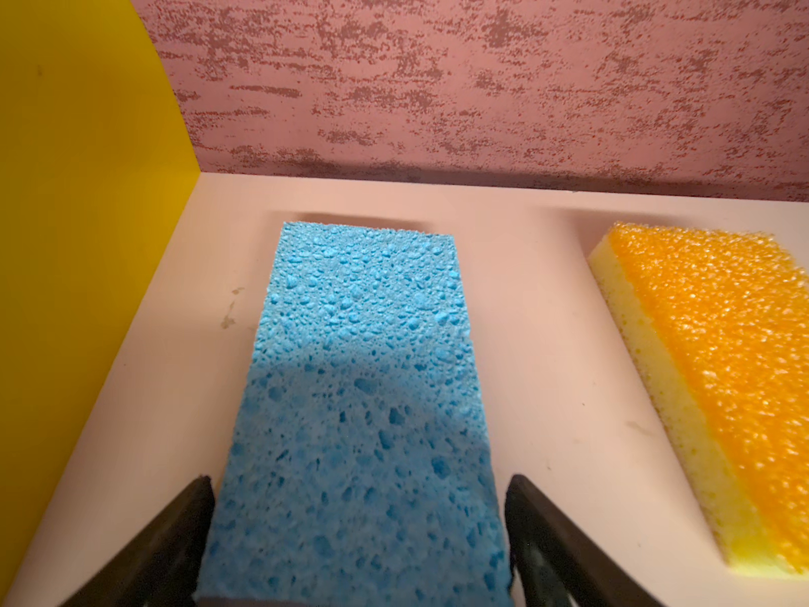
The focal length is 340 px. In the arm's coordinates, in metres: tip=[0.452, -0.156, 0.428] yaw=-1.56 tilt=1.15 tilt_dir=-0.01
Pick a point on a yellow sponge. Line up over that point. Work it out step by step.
Yellow sponge: at (734, 332)
Where the gripper would land: (357, 501)
Error right in the picture ≈ 0.131 m
Error up in the picture ≈ 0.047 m
Picture right, in the arm's axes = (cos(yaw), sin(yaw)) = (cos(-1.56), sin(-1.56)) = (0.011, -1.000)
Picture up, in the arm's axes = (-sin(yaw), cos(yaw)) = (1.000, 0.011)
Move = error right * picture right + error up * picture up = 0.131 * (0.011, -1.000) + 0.047 * (1.000, 0.011) = (0.048, -0.130) m
New position = tip + move = (0.452, -0.156) + (0.048, -0.130) = (0.500, -0.286) m
Distance to move = sqrt(0.048^2 + (-0.130)^2) = 0.139 m
Lined up before moving (within 0.02 m)? 0.139 >= 0.02, so no
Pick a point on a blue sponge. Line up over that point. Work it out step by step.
Blue sponge: at (370, 317)
Where the gripper would land: (357, 501)
Error right in the picture ≈ 0.003 m
Error up in the picture ≈ 0.046 m
Picture right, in the arm's axes = (cos(yaw), sin(yaw)) = (cos(-1.56), sin(-1.56)) = (0.011, -1.000)
Picture up, in the arm's axes = (-sin(yaw), cos(yaw)) = (1.000, 0.011)
Move = error right * picture right + error up * picture up = 0.003 * (0.011, -1.000) + 0.046 * (1.000, 0.011) = (0.046, -0.002) m
New position = tip + move = (0.452, -0.156) + (0.046, -0.002) = (0.498, -0.158) m
Distance to move = sqrt(0.046^2 + (-0.002)^2) = 0.046 m
Lined up before moving (within 0.02 m)? 0.046 >= 0.02, so no
